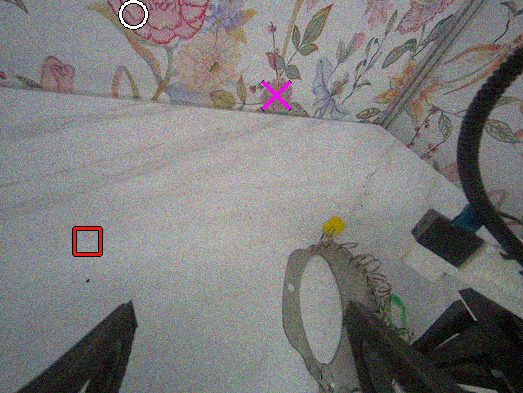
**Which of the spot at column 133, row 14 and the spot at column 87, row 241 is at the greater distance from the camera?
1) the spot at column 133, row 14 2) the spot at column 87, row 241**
1

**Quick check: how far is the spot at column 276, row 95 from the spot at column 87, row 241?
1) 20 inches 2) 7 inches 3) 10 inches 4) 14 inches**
1

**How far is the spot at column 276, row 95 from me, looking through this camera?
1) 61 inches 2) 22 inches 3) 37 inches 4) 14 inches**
2

